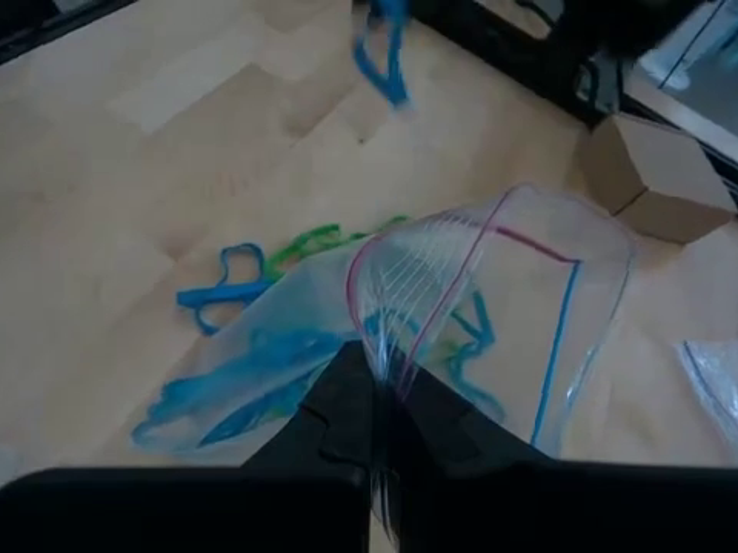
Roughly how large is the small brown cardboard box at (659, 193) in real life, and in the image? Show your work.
Real span ~ 14.1 cm
Opposite edges: (612, 117), (689, 241)
Span in the image = sqrt((689 - 612)**2 + (241 - 117)**2) = 146 px
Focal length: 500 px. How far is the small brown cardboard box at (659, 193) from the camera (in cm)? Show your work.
Distance from the camera = focal length * real span / span in the image = 500 * 14.1 / 146 = 48.3 cm
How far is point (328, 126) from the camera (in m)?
0.432
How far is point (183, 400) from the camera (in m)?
0.269
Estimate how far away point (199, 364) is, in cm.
28.5
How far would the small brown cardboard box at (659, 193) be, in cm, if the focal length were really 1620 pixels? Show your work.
Distance from the camera = focal length * real span / span in the image = 1620 * 14.1 / 146 = 156.5 cm
